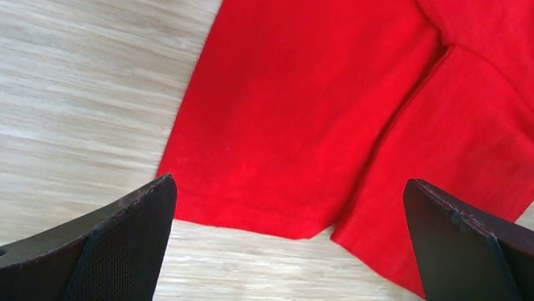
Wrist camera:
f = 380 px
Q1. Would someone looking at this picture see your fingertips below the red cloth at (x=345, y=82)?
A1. Yes.

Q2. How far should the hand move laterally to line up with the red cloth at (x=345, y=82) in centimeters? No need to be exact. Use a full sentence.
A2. Laterally, the red cloth at (x=345, y=82) lies away from the gripper tips by 3 centimetres to the right.

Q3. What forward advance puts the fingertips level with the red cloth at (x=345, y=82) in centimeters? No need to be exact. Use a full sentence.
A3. Depth-wise, along the approach, the red cloth at (x=345, y=82) lies in front of the fingers by 10 centimetres.

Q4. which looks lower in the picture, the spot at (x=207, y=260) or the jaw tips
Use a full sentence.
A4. The spot at (x=207, y=260) is lower in the picture.

